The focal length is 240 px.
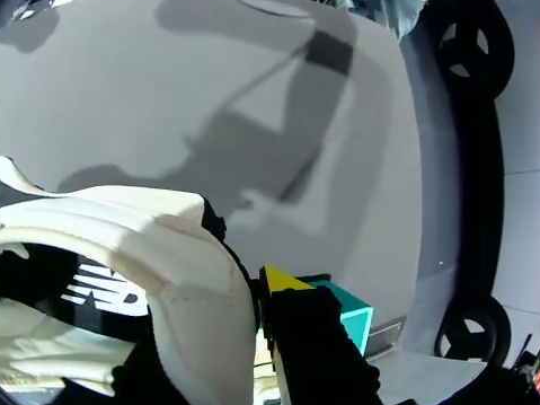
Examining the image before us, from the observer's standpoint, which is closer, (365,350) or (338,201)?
(338,201)

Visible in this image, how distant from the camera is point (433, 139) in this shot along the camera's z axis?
5.136 ft

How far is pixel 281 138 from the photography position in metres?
0.405

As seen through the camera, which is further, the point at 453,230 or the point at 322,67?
the point at 453,230

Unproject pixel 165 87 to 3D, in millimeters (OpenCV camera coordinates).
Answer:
(-180, -196, 348)

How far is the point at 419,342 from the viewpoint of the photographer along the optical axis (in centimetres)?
162.2

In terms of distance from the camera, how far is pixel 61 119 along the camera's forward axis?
29.3 cm

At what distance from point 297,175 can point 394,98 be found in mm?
328

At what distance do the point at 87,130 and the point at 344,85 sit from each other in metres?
0.509

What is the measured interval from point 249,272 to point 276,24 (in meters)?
0.491

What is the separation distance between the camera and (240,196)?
38.8 cm

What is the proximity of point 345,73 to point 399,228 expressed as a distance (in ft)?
1.186

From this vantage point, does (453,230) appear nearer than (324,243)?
No

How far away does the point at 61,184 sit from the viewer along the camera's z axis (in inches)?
11.81

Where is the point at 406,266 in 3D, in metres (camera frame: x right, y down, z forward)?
(0.331, 0.162, 0.499)

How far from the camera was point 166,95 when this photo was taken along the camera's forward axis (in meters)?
0.349

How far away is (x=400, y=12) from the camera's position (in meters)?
0.800

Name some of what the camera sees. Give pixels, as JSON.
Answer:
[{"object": "heel collar", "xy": [127, 282]}]
